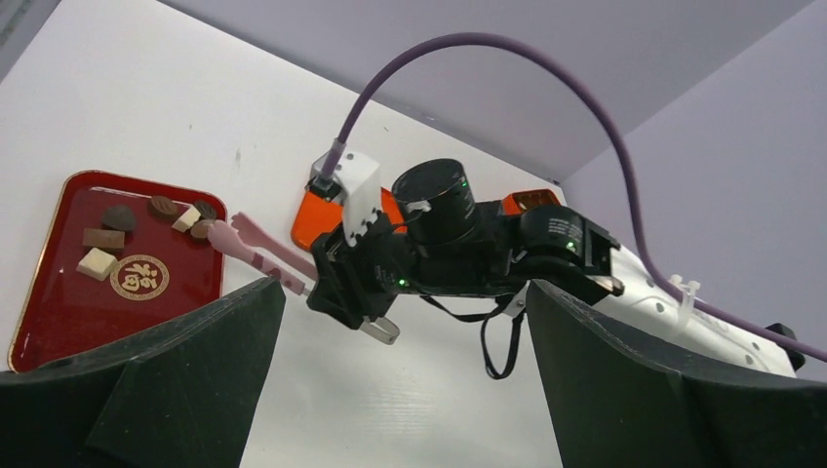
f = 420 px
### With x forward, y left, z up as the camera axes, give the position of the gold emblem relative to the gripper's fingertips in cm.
(31.6, 30.6, -2.7)

